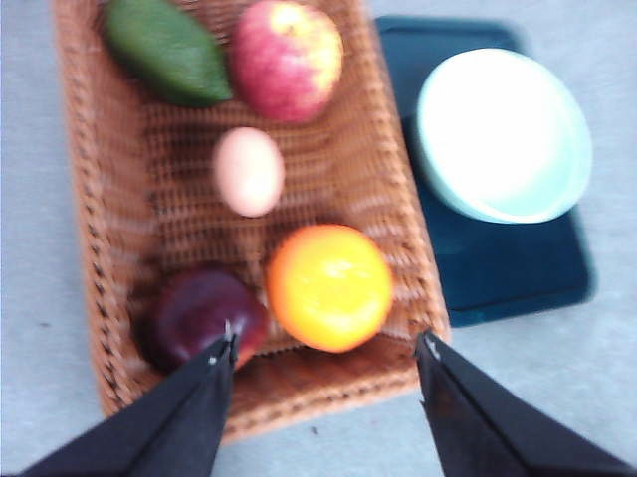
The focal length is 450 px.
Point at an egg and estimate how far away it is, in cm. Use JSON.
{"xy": [249, 169], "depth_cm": 28.3}
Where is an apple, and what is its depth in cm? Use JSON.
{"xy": [286, 45], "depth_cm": 27.6}
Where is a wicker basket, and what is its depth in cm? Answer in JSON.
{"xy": [153, 219], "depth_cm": 29.7}
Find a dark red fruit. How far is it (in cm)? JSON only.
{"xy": [202, 297], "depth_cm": 24.0}
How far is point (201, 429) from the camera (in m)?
0.098
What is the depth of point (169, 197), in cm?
30.7
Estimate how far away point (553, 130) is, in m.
0.376
